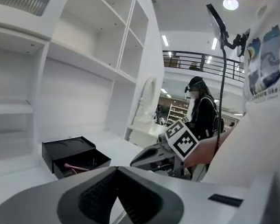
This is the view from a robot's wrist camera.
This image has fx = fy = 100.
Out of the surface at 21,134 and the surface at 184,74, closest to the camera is the surface at 21,134.
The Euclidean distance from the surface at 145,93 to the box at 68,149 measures 1386 mm.
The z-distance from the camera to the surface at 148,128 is 1647 mm.
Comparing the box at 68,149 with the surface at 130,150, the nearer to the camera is the box at 68,149.
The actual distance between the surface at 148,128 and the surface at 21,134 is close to 1533 mm.
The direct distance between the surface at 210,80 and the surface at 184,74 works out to 1031 mm.
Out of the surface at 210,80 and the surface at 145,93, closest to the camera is the surface at 145,93.
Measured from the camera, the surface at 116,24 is 543 mm away.
